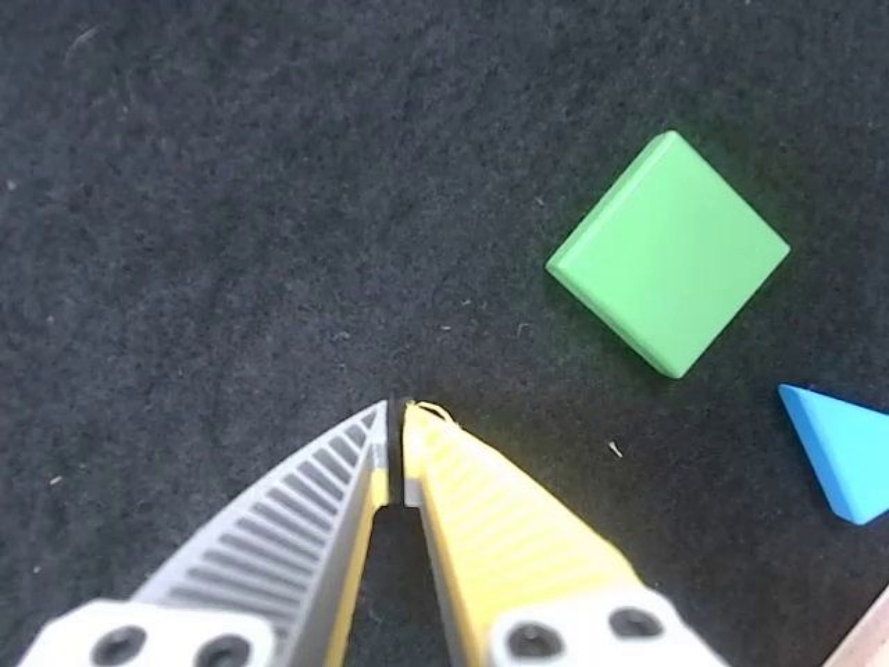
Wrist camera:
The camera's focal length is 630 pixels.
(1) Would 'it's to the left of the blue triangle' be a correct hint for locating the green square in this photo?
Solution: Yes
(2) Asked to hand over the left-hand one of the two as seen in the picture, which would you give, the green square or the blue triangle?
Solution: The green square
